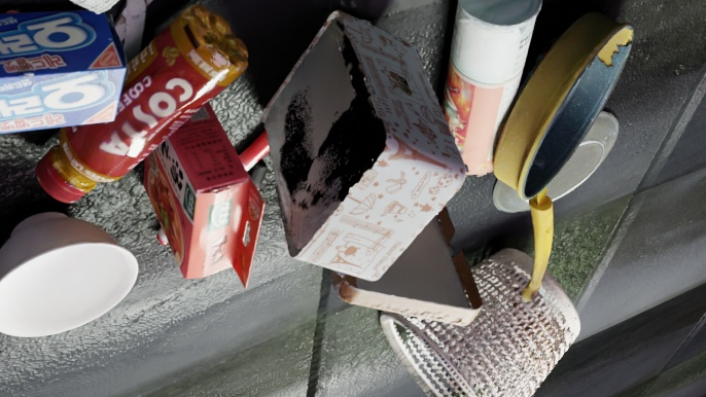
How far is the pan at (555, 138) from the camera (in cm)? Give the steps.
Opposite edges: (626, 23), (522, 297)
Real span across the view ~ 30.3 cm
Span in pixels = sqrt((626 - 522)**2 + (297 - 23)**2) = 293 px
Focal length ~ 940 px
Depth = focal length * real span / span in pixels = 940 * 30.3 / 293 = 97.2 cm
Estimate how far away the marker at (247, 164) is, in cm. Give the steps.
Opposite edges: (221, 126), (159, 243)
Real span across the view ~ 11.7 cm
Span in pixels = sqrt((221 - 159)**2 + (243 - 126)**2) = 132 px
Depth = focal length * real span / span in pixels = 940 * 11.7 / 132 = 83.3 cm
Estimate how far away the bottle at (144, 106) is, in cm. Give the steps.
Opposite edges: (46, 193), (228, 25)
Real span across the view ~ 17.6 cm
Span in pixels = sqrt((228 - 46)**2 + (193 - 25)**2) = 248 px
Depth = focal length * real span / span in pixels = 940 * 17.6 / 248 = 66.7 cm
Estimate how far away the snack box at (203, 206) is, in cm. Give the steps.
Opposite edges: (165, 140), (247, 286)
Real span across the view ~ 13.0 cm
Span in pixels = sqrt((247 - 165)**2 + (286 - 140)**2) = 167 px
Depth = focal length * real span / span in pixels = 940 * 13.0 / 167 = 73.2 cm
